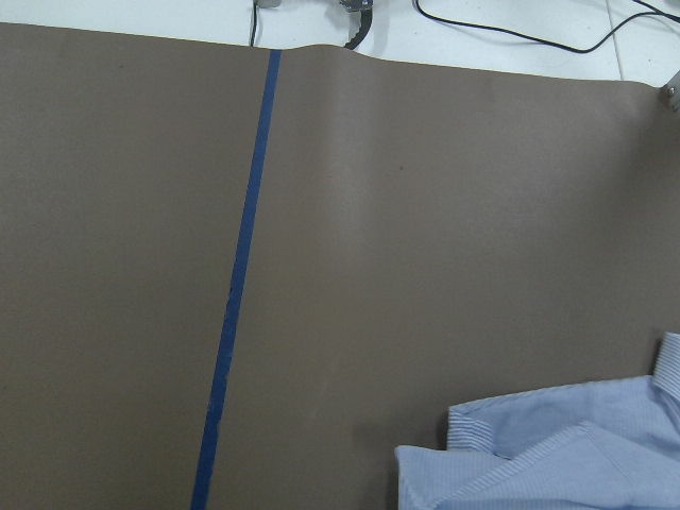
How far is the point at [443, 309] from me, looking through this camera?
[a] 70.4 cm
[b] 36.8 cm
[b]
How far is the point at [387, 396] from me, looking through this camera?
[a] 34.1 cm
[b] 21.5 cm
[a]
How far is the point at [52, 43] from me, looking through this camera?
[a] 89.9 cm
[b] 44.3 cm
[b]
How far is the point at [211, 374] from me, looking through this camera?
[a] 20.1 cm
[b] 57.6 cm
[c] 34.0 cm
[c]
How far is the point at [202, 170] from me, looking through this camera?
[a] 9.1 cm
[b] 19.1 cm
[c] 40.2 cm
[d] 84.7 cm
[c]
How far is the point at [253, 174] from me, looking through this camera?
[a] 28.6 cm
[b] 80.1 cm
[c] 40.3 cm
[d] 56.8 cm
[c]
